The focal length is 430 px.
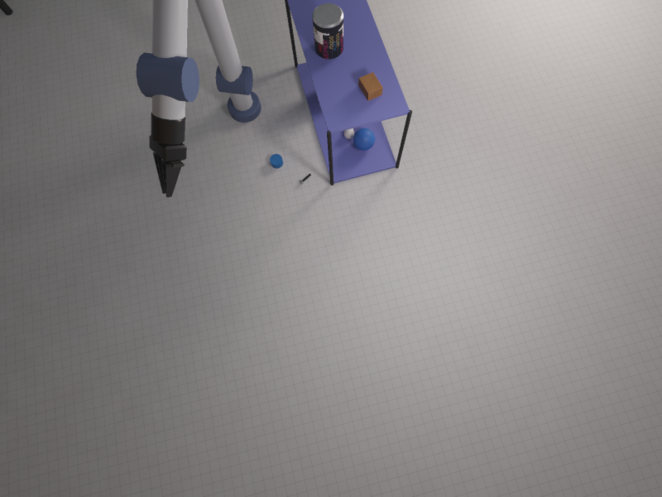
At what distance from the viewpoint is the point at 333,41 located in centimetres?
103.8

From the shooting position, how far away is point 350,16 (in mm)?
1140

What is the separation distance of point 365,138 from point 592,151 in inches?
27.61

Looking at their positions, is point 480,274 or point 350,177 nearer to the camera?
point 480,274

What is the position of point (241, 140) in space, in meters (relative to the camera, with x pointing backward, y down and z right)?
(-1.354, -0.343, -0.285)

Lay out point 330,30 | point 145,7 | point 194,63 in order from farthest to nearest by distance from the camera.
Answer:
point 145,7, point 330,30, point 194,63

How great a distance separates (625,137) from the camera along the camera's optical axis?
1316 millimetres

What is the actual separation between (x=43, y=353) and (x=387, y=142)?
1.155 meters

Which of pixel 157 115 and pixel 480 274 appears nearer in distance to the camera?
pixel 157 115

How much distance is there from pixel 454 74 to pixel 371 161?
427 millimetres

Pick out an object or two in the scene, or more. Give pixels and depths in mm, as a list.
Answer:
- can (328, 31): 1006 mm
- block (370, 86): 1036 mm
- ball (364, 139): 1261 mm

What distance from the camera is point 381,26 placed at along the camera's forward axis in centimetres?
147.5

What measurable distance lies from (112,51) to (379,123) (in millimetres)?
961

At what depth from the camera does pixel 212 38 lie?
1.078 metres

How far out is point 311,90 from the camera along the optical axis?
4.570ft

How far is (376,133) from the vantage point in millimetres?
1336

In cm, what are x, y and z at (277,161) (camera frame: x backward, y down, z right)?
(-130.0, -26.4, -16.3)

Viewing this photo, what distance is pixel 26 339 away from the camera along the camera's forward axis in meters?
1.180
